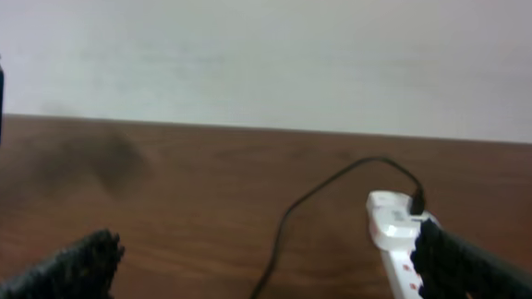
Measured along the approach axis, the fingertips are short of the white adapter @ (393, 226) by twenty centimetres.
Relative to the end effector, the white adapter @ (393, 226) falls on the right.
